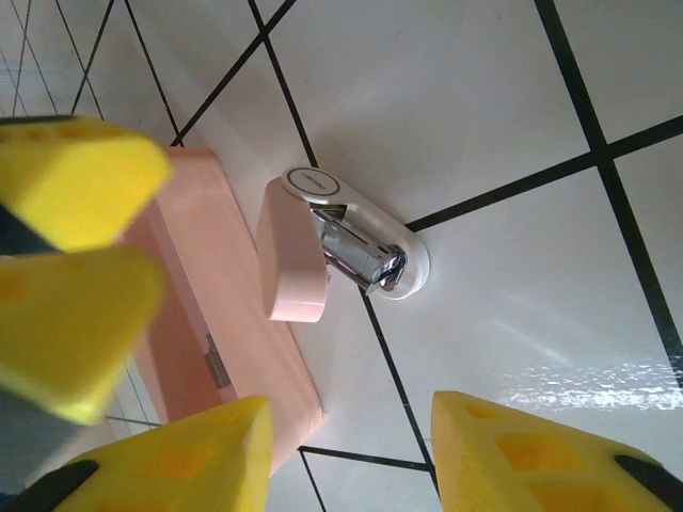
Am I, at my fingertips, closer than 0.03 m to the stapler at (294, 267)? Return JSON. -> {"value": false}
